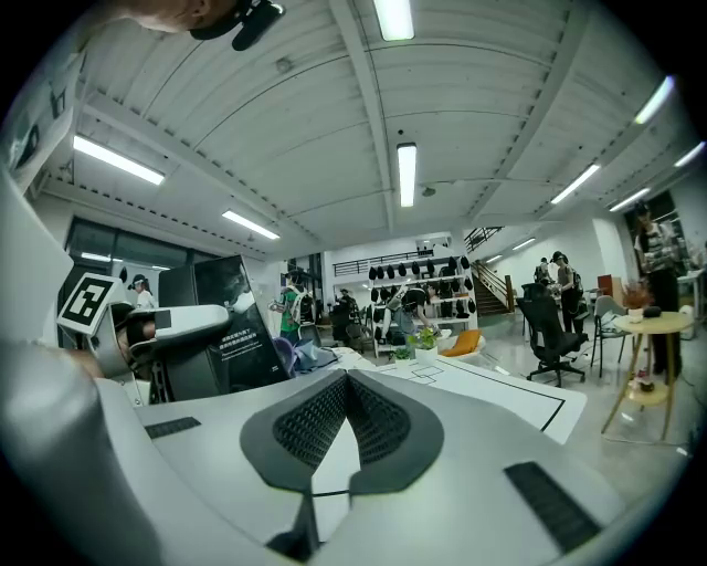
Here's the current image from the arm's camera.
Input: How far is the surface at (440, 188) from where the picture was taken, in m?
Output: The depth is 2.281 metres.
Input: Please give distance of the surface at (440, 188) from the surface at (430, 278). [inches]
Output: About 59.9 inches apart.
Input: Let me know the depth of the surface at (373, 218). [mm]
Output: Maybe 3166 millimetres.
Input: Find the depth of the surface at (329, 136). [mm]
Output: It's 1369 millimetres away.
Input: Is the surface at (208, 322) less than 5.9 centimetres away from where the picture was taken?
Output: nope
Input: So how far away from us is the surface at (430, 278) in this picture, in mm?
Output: About 2831 millimetres.
